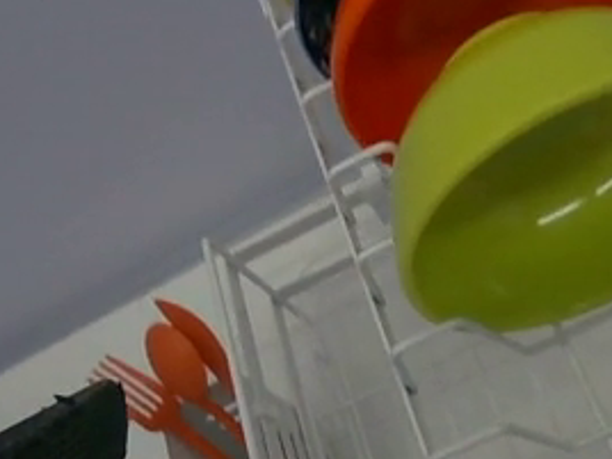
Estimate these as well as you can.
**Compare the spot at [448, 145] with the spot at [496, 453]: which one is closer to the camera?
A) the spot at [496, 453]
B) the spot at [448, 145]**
B

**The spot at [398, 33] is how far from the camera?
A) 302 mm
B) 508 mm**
A

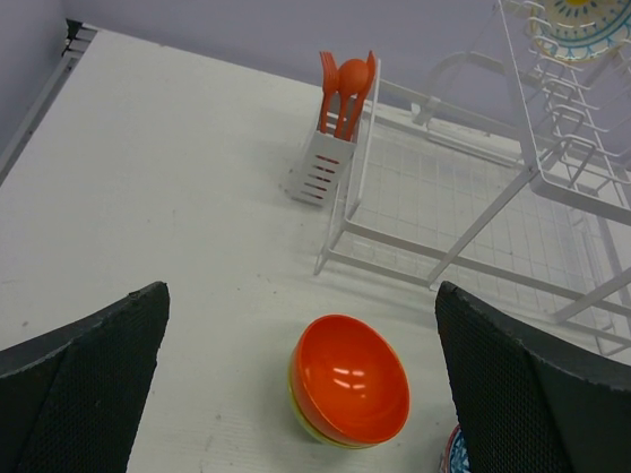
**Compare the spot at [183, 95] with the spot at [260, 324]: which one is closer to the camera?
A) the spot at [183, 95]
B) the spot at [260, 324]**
B

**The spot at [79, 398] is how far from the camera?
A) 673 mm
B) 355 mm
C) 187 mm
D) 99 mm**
D

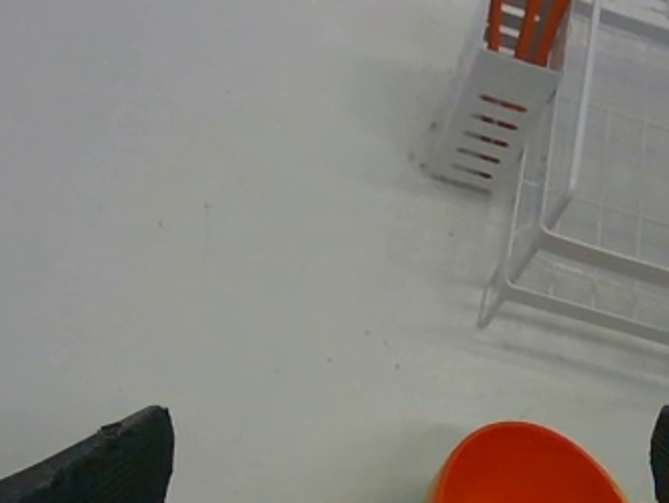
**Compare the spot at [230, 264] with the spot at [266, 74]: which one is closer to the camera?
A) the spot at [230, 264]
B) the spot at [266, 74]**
A

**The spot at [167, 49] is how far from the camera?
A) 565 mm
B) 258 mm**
A

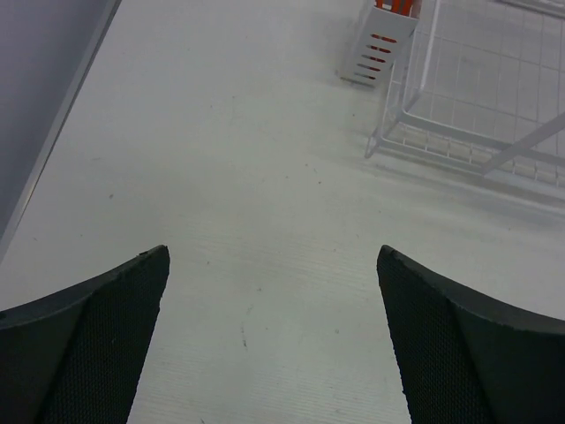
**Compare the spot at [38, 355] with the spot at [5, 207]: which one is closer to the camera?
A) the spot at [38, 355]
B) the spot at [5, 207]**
A

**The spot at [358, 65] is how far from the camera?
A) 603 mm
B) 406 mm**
B

